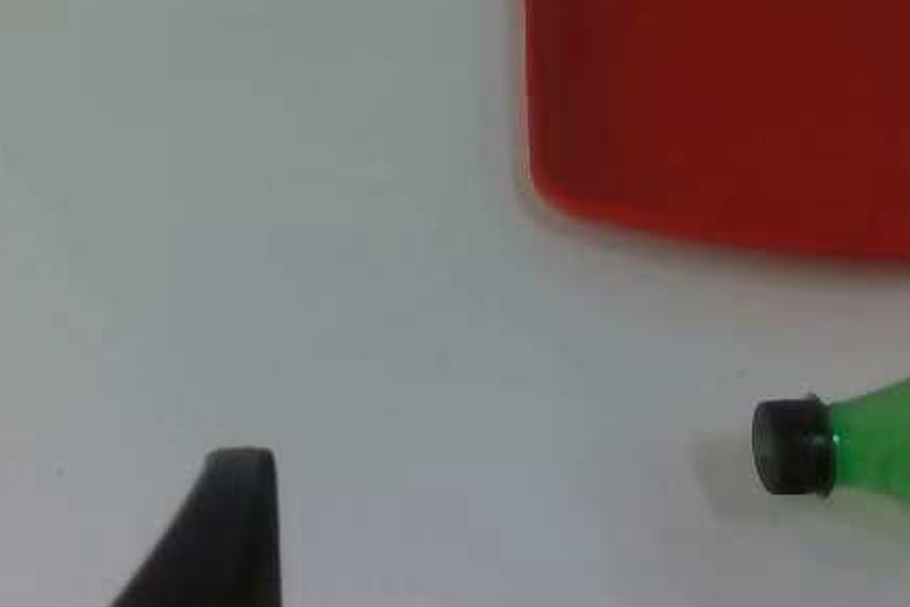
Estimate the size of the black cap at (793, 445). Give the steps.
Real size: about 2.9 cm
Opposite edges: (793, 400), (793, 493)
Apparent size = 493 - 400 = 93 px
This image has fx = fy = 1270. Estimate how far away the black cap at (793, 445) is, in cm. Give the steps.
Depth = focal length * real size / apparent size = 1270 * 2.9 / 93 = 39.6 cm
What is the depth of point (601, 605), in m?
0.401
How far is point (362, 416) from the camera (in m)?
0.447
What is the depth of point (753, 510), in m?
0.419
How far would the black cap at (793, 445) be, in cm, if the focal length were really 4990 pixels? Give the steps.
Depth = focal length * real size / apparent size = 4990 * 2.9 / 93 = 155.6 cm
